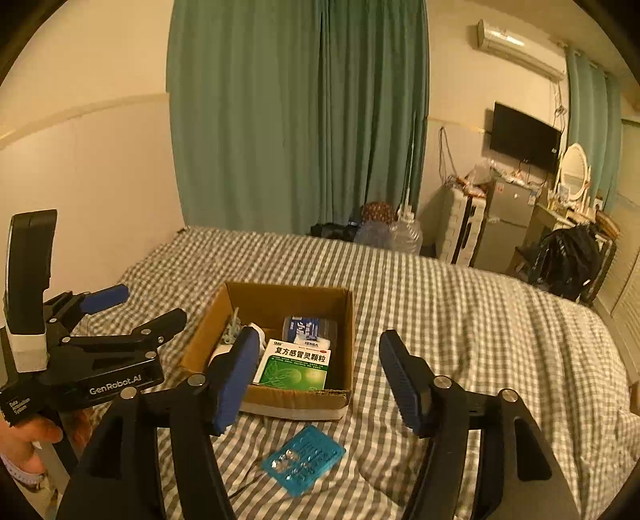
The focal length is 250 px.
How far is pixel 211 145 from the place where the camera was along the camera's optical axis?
89.2cm

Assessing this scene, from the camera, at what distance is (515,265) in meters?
1.31

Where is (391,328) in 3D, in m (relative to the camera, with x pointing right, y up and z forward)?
(0.135, -0.113, 0.447)

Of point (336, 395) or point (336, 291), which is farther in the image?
point (336, 291)

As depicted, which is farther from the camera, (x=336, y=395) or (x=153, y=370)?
(x=336, y=395)

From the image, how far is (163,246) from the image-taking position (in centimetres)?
65.4

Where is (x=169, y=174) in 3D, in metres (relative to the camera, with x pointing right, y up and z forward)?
(-0.504, 0.315, 0.672)

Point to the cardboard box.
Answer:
(348, 320)

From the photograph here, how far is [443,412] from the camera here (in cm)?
6.3

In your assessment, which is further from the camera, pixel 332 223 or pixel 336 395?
pixel 332 223

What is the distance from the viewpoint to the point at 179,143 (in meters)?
0.69

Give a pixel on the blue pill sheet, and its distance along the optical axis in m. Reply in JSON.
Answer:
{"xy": [305, 459], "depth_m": 0.250}

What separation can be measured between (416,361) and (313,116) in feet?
7.13

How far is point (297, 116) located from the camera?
1.50 metres

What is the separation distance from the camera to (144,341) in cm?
12.0

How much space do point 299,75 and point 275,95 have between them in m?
0.44

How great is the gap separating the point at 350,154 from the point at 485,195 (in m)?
1.21

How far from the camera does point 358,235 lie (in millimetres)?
1879

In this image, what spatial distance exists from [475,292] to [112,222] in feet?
3.09
